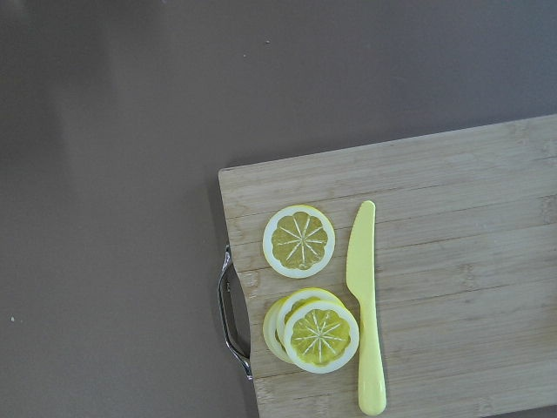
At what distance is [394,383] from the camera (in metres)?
0.332

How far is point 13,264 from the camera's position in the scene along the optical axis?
0.343 meters

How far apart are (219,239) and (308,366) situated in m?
0.124

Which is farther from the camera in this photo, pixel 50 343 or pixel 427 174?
pixel 50 343

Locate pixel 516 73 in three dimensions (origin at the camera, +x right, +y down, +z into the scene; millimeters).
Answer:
(197, -114, 334)

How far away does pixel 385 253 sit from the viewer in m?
0.327

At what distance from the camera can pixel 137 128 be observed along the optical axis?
0.338 metres

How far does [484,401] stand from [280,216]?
0.227 m

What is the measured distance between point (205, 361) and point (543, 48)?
38.6 cm

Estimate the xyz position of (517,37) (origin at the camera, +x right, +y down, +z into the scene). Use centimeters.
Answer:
(19.7, -14.4, 33.3)

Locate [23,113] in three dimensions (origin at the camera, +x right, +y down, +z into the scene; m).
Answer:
(-0.214, -0.082, 0.338)

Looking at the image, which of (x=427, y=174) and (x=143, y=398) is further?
(x=143, y=398)

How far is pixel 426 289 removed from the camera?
0.328 metres

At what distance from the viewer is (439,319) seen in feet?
1.081

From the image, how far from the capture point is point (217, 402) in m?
0.348

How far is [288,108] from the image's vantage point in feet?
1.104

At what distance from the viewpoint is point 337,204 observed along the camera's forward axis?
0.325 m

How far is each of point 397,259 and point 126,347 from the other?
0.239 metres

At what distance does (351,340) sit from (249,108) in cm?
20.4

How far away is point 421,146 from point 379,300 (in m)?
0.129
